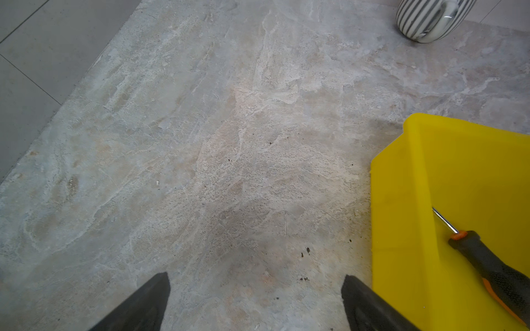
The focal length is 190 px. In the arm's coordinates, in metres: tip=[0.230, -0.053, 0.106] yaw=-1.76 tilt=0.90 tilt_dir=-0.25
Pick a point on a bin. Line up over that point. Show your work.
Bin: at (401, 200)
Going straight down, the gripper lands at: (254, 266)
Error right in the image ≈ 0.130 m
Error up in the image ≈ 0.050 m
Image right, in the arm's axes = (cos(yaw), sin(yaw)) = (cos(-1.76), sin(-1.76)) = (-0.188, -0.982)
Image up, in the arm's axes = (-sin(yaw), cos(yaw)) = (0.982, -0.188)
Move = error right × image right + error up × image up = 0.130 × (-0.188, -0.982) + 0.050 × (0.982, -0.188) = (0.025, -0.137) m
Target = tip + move = (0.230, -0.053) + (0.025, -0.137) = (0.255, -0.190) m
Length of the move = √(0.025² + (-0.137)²) = 0.139 m
Lined up before the move (within 0.02 m)? 0.139 ≥ 0.02, so no
